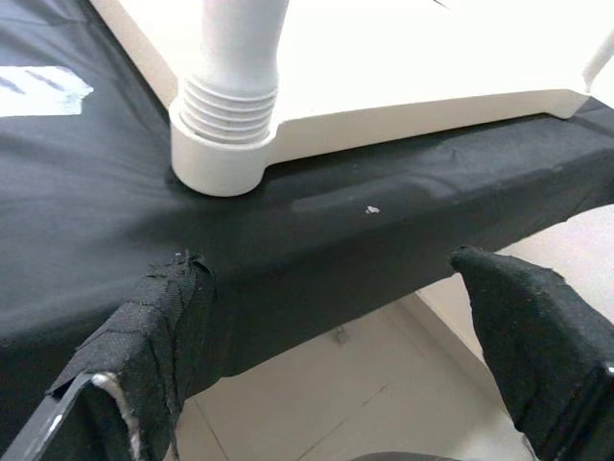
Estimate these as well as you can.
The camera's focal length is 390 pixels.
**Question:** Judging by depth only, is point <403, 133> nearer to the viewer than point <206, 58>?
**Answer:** nope

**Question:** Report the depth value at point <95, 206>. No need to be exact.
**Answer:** 179 mm

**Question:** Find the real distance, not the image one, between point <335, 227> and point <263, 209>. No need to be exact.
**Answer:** 42 mm

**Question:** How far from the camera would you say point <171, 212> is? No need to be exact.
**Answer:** 192 mm

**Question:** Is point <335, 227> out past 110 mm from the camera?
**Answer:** yep

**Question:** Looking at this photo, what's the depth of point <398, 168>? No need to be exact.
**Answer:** 287 mm

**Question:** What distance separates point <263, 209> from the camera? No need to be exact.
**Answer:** 215 mm

